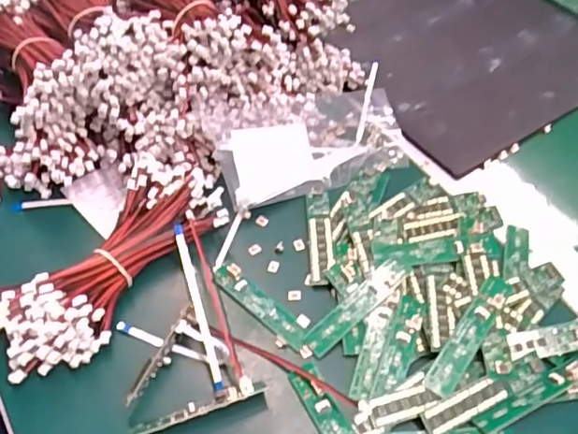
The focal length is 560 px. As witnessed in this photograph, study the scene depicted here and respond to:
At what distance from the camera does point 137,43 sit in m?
0.386

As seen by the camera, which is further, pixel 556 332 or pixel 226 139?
pixel 226 139

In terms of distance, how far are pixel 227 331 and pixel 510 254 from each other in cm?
21.0

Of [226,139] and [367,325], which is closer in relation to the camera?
[367,325]

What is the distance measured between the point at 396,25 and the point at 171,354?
40.7cm

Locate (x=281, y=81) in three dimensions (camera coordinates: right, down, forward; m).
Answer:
(-0.006, -0.111, 0.462)

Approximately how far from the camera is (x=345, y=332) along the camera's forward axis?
1.196 feet

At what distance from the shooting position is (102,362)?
0.350 metres

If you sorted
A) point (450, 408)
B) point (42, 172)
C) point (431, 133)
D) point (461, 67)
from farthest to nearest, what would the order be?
point (461, 67) > point (431, 133) > point (42, 172) > point (450, 408)

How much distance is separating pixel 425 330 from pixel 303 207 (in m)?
0.130

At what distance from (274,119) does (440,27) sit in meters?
0.244

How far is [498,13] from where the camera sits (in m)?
0.599

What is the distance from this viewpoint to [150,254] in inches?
15.03

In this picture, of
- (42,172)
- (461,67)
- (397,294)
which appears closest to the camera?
(397,294)

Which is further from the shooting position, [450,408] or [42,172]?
[42,172]

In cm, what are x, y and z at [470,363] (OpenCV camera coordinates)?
(11.2, 9.0, 34.6)

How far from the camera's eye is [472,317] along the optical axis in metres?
0.356

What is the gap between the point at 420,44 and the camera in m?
0.558

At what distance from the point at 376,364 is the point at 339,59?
0.261 m

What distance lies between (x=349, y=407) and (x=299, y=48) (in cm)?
28.6

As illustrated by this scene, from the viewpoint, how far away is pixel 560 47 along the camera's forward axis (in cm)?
56.8

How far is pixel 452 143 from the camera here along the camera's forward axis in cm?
47.1

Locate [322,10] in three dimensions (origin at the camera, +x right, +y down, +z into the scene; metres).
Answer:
(0.027, -0.165, 0.450)
